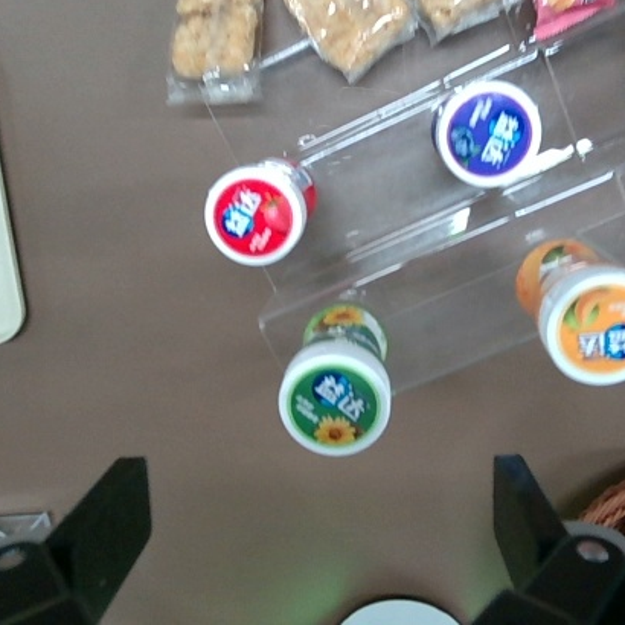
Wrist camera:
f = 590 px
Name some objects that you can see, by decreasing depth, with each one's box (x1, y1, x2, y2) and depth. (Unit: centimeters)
1. white round object: [204, 160, 308, 267]; 32.5 cm
2. white round object: [433, 81, 543, 188]; 30.9 cm
3. white round object: [279, 338, 392, 456]; 28.2 cm

